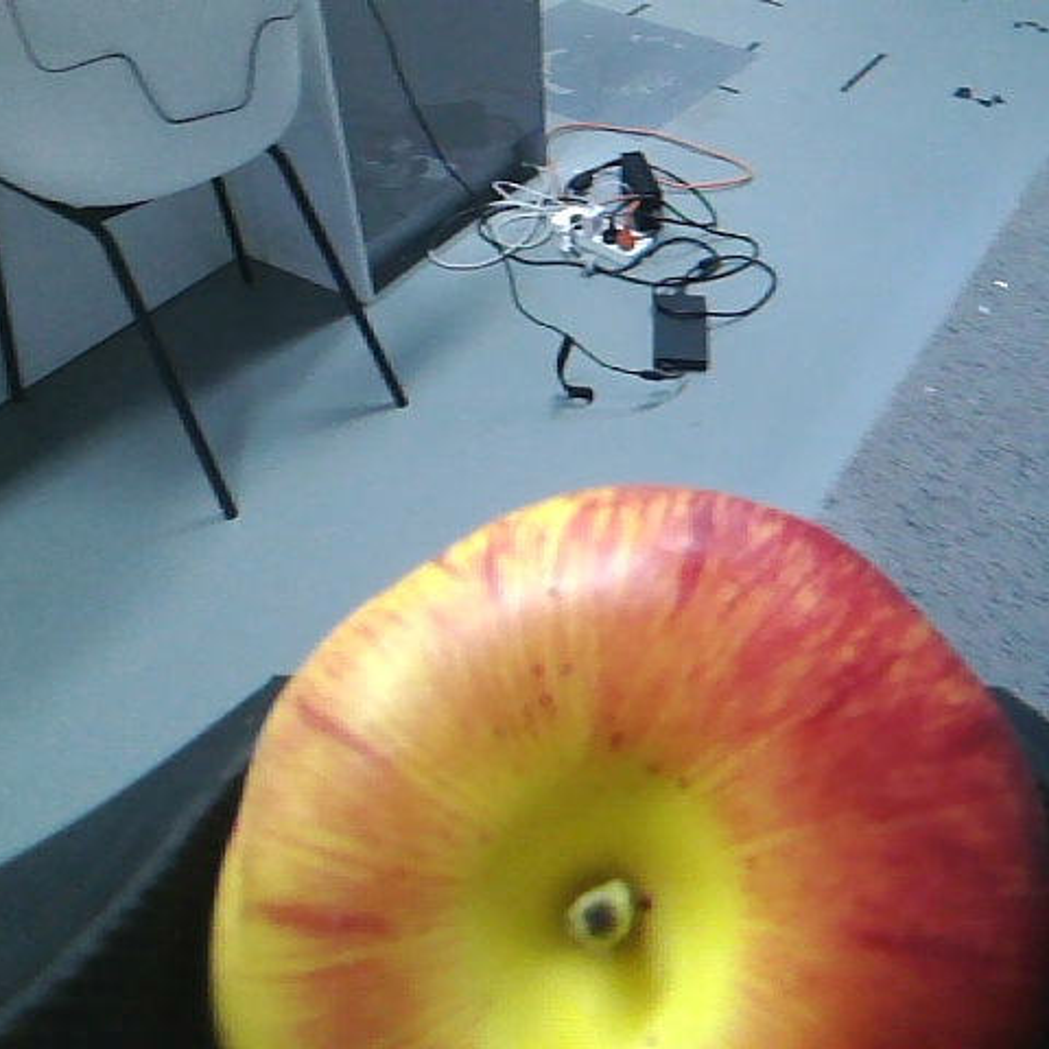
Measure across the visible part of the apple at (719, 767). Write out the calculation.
Physical span ~ 6.2 cm
Opposite edges: (252, 767), (1026, 767)
Apparent span = 1026 - 252 = 774 px
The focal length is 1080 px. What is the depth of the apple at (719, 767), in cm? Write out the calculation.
Depth = focal length * physical span / apparent span = 1080 * 6.2 / 774 = 8.7 cm
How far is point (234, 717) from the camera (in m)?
0.105
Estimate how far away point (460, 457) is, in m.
1.757
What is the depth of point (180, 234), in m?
1.999
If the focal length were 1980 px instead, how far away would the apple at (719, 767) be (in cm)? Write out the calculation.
Depth = focal length * physical span / apparent span = 1980 * 6.2 / 774 = 15.9 cm
